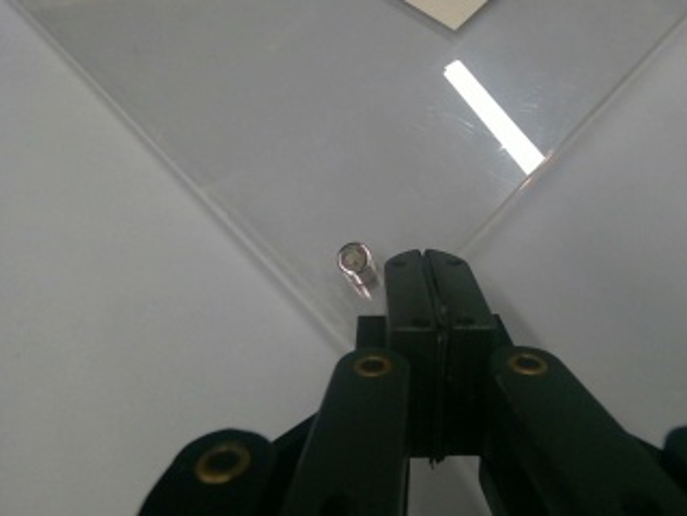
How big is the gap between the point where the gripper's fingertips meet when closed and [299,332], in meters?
0.032

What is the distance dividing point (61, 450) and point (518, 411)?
0.118 metres

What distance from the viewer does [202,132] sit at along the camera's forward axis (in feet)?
0.494

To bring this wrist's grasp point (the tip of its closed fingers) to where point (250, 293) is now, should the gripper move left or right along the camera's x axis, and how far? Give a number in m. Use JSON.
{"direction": "left", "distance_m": 0.043}

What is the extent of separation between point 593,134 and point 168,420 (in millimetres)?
131

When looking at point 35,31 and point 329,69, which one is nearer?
point 329,69

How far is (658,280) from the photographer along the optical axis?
0.101 m

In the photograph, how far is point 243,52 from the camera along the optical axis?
15.9 centimetres

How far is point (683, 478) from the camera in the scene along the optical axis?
0.165ft

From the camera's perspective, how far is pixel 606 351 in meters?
0.099

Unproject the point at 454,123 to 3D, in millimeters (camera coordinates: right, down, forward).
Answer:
(31, -38, 128)

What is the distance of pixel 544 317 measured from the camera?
105 mm

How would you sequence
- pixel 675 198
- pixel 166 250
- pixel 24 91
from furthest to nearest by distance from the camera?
pixel 24 91 → pixel 166 250 → pixel 675 198

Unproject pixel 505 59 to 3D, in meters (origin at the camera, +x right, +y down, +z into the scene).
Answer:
(0.047, -0.058, 0.132)

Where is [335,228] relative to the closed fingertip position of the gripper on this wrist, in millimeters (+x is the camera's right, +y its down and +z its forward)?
(-20, -16, 15)

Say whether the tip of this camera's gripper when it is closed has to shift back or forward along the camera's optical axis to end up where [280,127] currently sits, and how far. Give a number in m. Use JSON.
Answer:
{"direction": "forward", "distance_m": 0.032}

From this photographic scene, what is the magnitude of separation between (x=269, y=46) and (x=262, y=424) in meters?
0.119

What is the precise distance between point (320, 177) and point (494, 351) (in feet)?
0.255

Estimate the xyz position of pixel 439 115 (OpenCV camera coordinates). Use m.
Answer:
(0.027, -0.041, 0.131)

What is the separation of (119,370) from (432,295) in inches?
3.52

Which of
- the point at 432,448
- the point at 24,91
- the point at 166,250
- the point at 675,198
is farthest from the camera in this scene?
the point at 24,91

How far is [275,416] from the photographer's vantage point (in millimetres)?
113

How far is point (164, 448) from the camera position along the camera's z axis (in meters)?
0.117

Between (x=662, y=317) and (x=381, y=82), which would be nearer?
(x=662, y=317)

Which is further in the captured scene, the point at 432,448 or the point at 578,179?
the point at 578,179

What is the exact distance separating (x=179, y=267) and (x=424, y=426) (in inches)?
3.38

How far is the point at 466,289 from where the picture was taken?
85 mm
